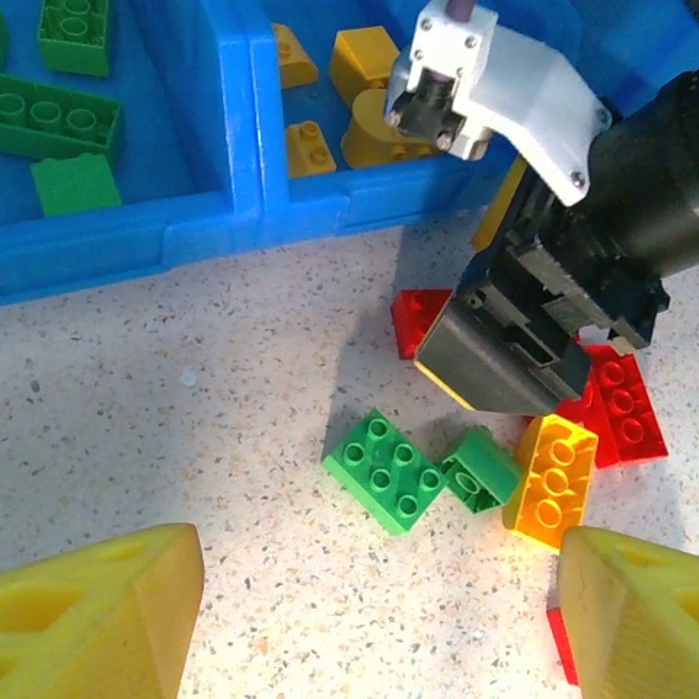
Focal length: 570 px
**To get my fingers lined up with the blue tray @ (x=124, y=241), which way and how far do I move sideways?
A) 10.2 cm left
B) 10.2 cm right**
A)

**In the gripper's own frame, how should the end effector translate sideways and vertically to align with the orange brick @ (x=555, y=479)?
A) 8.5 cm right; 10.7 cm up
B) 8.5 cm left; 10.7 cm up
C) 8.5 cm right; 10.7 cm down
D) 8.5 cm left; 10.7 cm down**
C)

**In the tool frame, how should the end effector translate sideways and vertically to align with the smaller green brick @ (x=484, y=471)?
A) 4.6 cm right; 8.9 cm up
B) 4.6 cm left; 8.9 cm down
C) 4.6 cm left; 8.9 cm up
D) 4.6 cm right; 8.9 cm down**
D)

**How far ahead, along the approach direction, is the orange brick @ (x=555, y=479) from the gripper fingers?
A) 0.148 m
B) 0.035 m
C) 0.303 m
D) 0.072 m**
A)

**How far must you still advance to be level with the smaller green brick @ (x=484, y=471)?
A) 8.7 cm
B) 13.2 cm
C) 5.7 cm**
B)

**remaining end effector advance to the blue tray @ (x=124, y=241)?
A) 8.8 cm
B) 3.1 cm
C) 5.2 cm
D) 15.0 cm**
D)

